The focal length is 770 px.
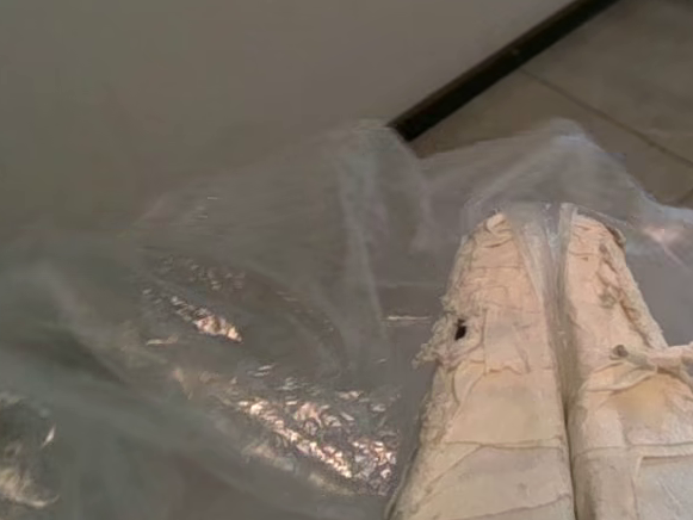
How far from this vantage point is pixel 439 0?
1.072 meters

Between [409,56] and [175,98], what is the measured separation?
354mm

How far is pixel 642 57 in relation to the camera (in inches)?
48.02

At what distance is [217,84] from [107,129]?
0.439ft

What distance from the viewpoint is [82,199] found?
0.899 meters

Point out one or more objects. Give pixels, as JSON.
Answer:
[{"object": "trash bag", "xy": [187, 383]}]

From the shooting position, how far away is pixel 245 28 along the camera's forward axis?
0.910 metres

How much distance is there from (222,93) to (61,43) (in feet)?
0.627

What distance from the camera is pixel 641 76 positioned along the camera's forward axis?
118.8cm

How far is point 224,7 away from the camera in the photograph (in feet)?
2.890

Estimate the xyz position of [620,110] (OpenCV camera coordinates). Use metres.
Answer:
(0.421, -0.231, 1.141)

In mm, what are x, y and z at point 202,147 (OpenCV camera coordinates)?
(-168, -133, 962)

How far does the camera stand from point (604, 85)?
1.192 metres

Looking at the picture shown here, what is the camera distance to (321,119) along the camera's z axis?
3.466ft

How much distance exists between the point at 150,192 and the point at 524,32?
2.129 ft
